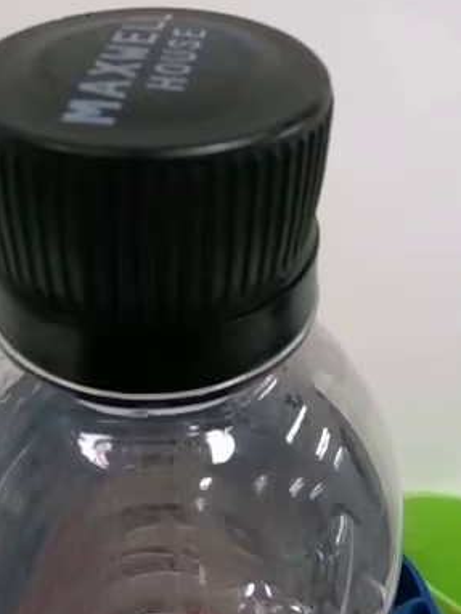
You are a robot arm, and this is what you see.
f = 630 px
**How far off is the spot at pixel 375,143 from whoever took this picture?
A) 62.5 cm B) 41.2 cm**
B

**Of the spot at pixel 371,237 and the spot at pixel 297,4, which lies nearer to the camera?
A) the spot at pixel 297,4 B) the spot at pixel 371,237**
A

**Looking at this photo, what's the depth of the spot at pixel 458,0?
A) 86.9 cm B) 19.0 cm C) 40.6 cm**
C

